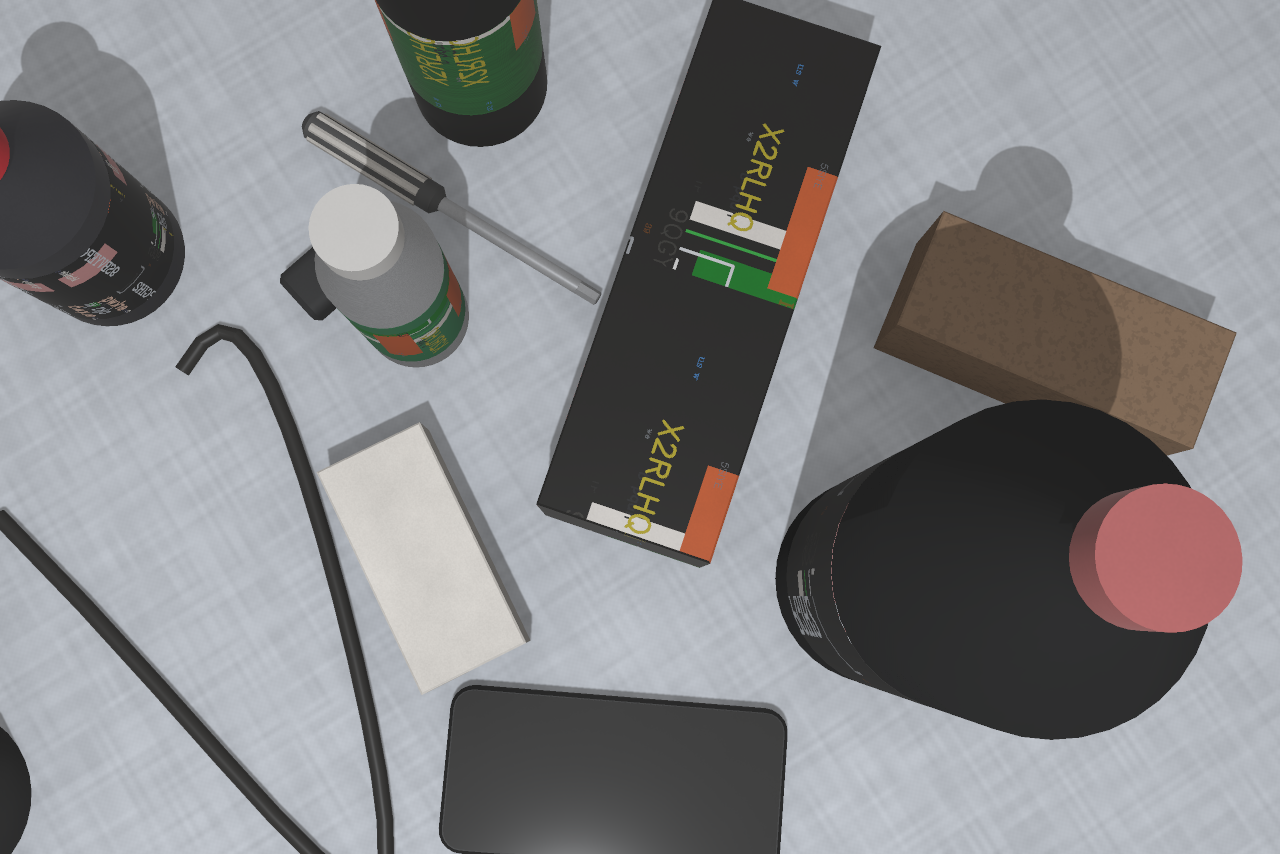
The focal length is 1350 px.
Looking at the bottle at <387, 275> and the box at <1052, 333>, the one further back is the box.
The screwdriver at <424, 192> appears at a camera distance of 586 millimeters.
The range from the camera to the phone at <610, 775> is 561 millimeters.
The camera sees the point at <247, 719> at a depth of 570 millimeters.
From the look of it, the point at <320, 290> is 576 millimeters from the camera.
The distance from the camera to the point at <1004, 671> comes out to 324 millimeters.
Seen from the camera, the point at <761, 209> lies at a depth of 529 millimeters.
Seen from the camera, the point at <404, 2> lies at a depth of 464 millimeters.
